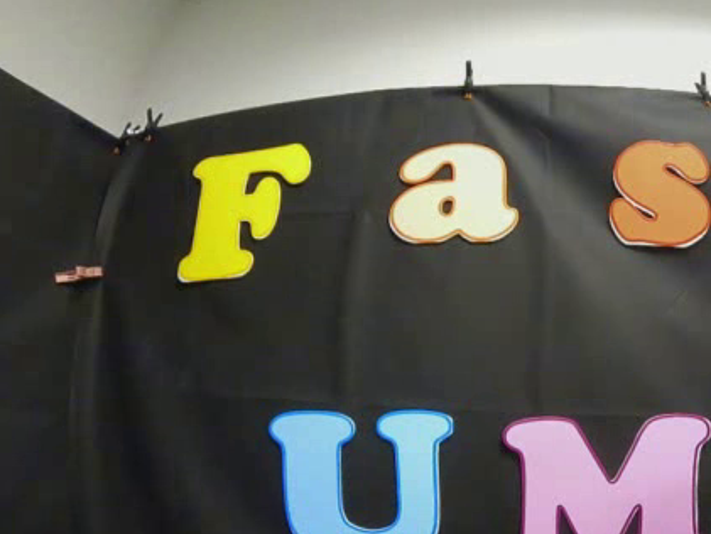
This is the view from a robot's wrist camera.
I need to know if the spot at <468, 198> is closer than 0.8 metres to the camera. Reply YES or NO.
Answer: NO.
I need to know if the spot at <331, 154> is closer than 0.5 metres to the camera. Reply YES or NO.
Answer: NO.
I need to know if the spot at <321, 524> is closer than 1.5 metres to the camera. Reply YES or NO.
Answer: YES.
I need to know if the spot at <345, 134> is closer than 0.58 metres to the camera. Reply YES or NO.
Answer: NO.
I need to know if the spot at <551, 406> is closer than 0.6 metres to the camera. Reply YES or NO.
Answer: NO.
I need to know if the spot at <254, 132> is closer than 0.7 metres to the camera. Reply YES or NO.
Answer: NO.
